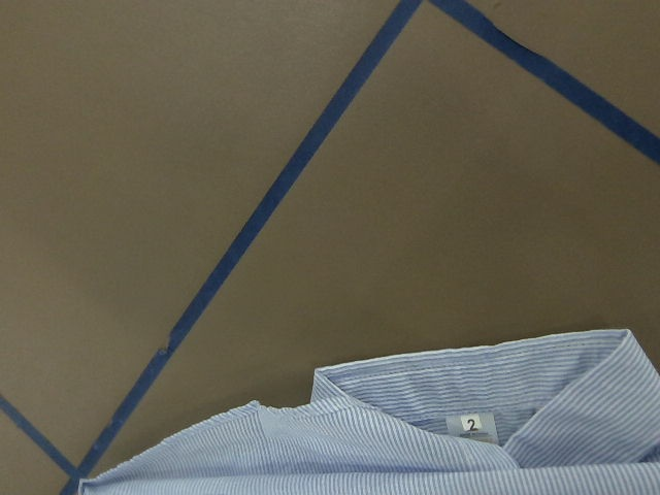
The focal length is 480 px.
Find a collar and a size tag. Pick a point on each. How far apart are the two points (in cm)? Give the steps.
Collar: at (581, 391), depth ≈ 24.4 cm
Size tag: at (475, 427), depth ≈ 26.2 cm
Offset in the image plane ≈ 5.5 cm
Depth offset = 26.2 - 24.4 = 1.8 cm
Distance = √(offset in the image plane² + depth offset²) = √(5.5² + 1.8²) = 5.8 cm
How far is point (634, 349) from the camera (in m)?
0.231
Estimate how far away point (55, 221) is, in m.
0.320
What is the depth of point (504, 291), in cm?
25.3
